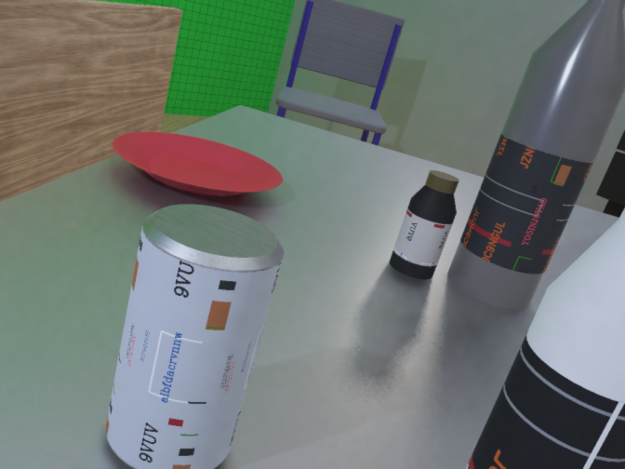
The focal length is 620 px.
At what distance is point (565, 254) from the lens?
860 millimetres

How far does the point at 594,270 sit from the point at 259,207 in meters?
0.484

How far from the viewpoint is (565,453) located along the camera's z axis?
0.263m

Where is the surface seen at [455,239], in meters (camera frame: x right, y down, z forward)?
(0.178, 0.006, 0.790)

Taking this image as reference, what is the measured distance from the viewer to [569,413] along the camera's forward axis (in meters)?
0.259

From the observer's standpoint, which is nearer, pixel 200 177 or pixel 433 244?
pixel 433 244

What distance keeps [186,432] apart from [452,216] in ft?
1.307

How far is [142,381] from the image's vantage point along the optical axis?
28.0 cm

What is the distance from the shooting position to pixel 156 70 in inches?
46.74

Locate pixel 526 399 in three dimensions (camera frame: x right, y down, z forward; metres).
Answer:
(0.092, 0.071, 0.273)

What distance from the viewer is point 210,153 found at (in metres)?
0.816

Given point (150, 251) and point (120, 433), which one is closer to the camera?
point (150, 251)

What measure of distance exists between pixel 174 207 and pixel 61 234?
257mm

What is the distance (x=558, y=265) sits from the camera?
80.4 cm

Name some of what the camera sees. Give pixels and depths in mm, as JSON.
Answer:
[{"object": "plate", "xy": [197, 164], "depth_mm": 782}, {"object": "bottle", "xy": [426, 227], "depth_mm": 614}, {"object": "can", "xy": [191, 336], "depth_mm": 268}]

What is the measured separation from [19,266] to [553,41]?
48.6 centimetres

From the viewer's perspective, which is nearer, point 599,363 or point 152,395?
point 599,363

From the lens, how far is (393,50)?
2651 mm
